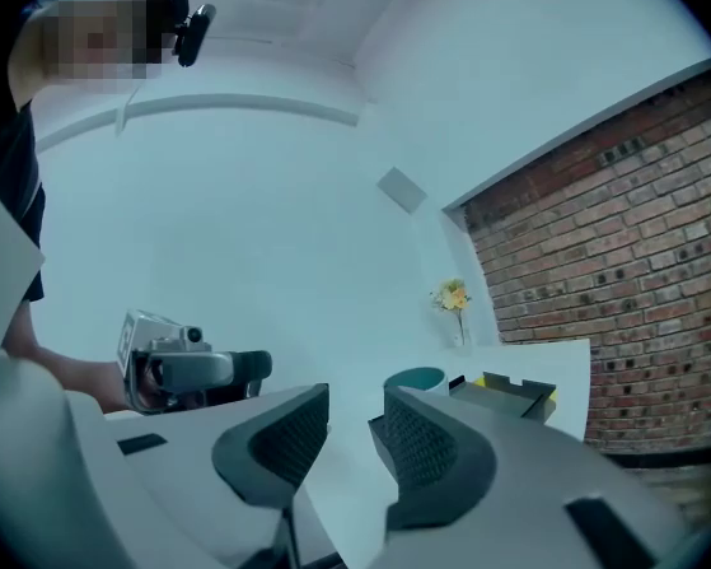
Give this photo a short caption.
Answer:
Gripper reaching over a white table
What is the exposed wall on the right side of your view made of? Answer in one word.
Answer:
Brick
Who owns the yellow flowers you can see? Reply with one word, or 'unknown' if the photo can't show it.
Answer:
Unknown
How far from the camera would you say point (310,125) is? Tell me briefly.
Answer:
Looking through the camera, point (310,125) is about 80.6 centimetres away.
